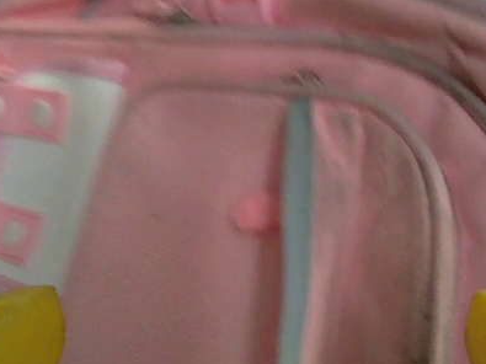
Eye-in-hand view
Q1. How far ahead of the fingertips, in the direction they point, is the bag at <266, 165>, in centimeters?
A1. 8.6 centimeters

